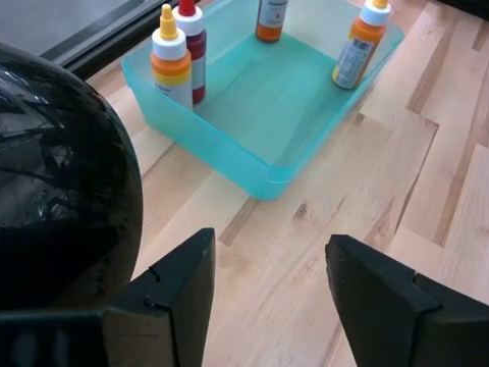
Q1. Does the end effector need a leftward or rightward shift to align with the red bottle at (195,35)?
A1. Left, no doubt.

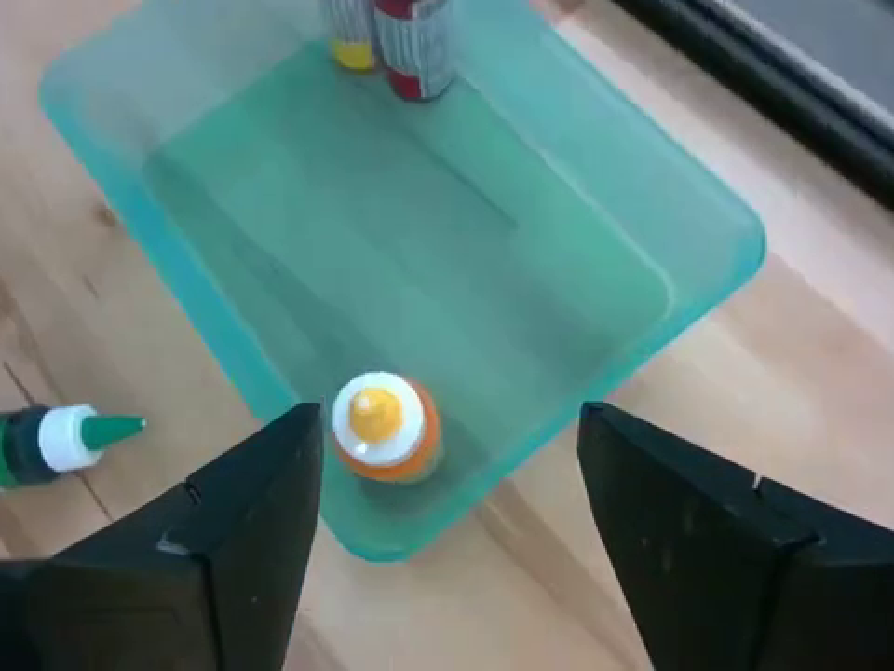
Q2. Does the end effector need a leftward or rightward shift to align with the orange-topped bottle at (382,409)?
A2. Left, no doubt.

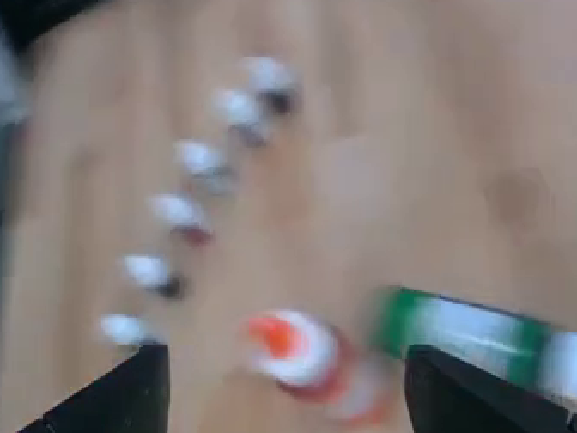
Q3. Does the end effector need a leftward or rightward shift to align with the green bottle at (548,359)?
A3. Right, no doubt.

